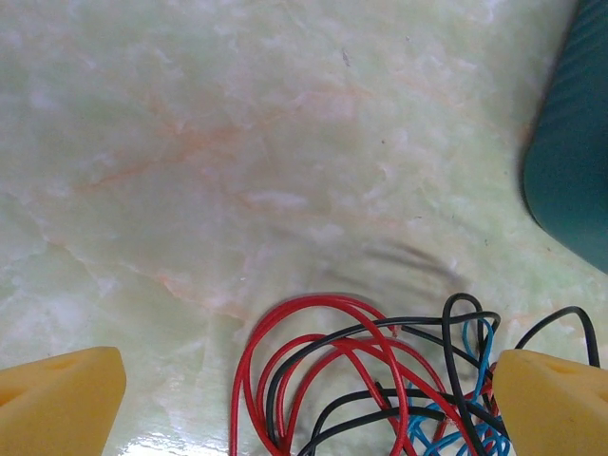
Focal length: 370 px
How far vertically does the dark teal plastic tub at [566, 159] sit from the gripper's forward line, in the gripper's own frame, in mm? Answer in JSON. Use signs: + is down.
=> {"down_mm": -7}
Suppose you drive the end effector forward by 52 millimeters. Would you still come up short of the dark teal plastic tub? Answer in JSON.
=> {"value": true}
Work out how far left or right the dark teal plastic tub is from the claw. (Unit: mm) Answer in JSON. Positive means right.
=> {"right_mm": 140}
